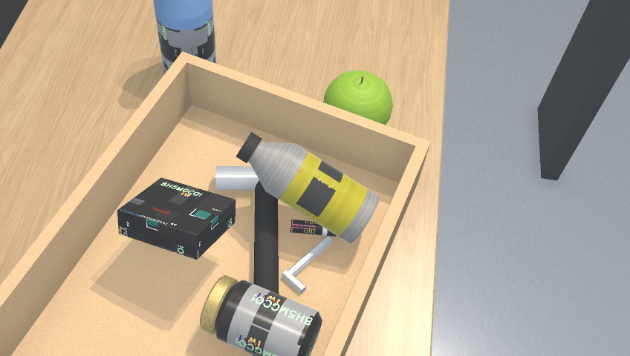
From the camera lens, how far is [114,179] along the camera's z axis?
2.444 feet

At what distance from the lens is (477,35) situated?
91.26 inches

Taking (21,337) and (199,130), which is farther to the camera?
(199,130)

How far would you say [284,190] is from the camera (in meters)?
0.714

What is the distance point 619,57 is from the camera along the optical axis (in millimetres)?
1608

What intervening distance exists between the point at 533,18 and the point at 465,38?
0.884 feet

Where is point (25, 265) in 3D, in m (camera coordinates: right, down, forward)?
(-0.262, 0.079, 0.650)

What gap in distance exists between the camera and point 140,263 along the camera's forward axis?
739 mm

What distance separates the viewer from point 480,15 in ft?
7.794

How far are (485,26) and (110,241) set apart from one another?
6.105 ft

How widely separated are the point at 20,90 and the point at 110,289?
304 mm

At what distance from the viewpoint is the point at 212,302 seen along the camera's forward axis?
0.659m

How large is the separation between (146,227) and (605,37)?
133.5 cm

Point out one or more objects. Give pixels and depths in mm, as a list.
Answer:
- jar (259,320): 648 mm
- bottle (310,186): 711 mm
- hex key (303,263): 742 mm
- box (177,217): 667 mm

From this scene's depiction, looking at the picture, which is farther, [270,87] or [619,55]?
[619,55]

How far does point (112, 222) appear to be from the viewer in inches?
30.13

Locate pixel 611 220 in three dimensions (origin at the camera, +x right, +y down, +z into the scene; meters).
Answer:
(0.798, 0.115, 1.929)

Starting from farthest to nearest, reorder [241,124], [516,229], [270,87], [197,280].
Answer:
[516,229] > [241,124] > [270,87] > [197,280]
